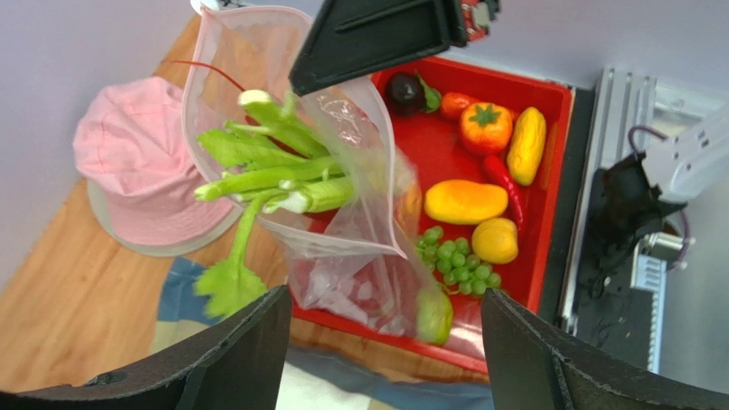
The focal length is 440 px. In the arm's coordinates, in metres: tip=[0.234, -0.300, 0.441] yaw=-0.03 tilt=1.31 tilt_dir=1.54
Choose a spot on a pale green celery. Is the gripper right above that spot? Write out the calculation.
Pale green celery: at (326, 167)
Spot straight below the gripper: (384, 398)
Offset right in the picture ≈ -0.036 m
Offset up in the picture ≈ 0.102 m
Picture right, in the arm's axes = (cos(yaw), sin(yaw)) = (cos(-0.03), sin(-0.03)) = (1.000, -0.030)
Picture up, in the arm's axes = (-sin(yaw), cos(yaw)) = (0.030, 1.000)
Move = offset right × picture right + offset up × picture up = -0.036 × (1.000, -0.030) + 0.102 × (0.030, 1.000) = (-0.033, 0.103) m
Goal = tip + move = (0.234, -0.300) + (-0.033, 0.103) = (0.201, -0.197) m
Length of the move = √((-0.033)² + 0.103²) = 0.108 m
Lined up (within 0.02 m)? 0.108 ≥ 0.02, so no
